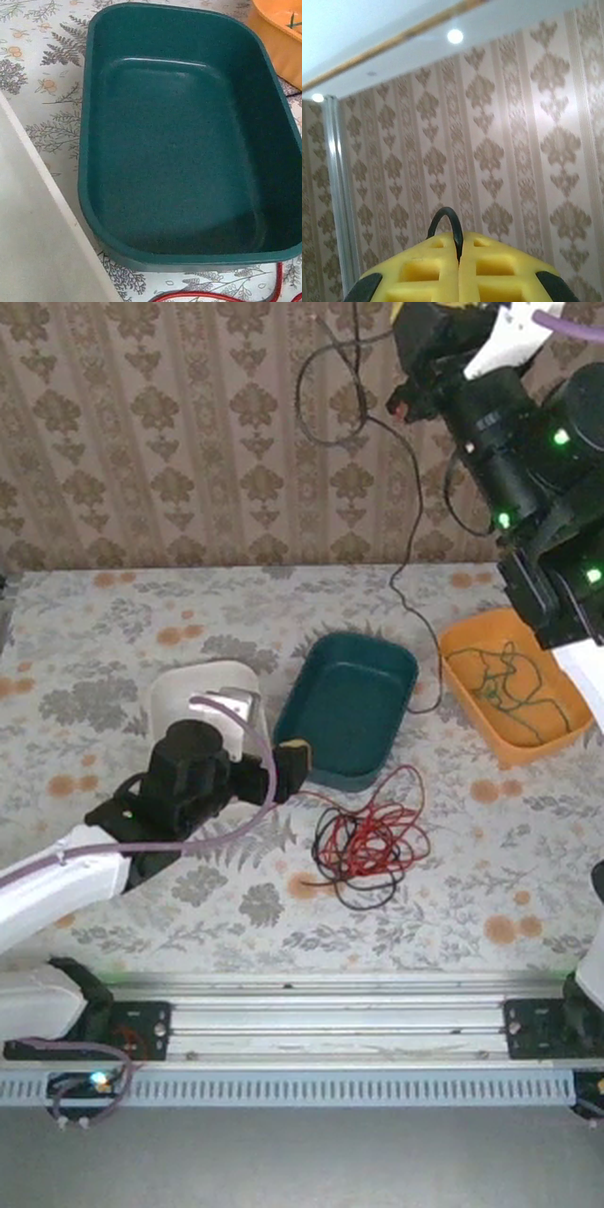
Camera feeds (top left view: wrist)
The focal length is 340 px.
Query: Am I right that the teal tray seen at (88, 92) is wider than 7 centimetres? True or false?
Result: True.
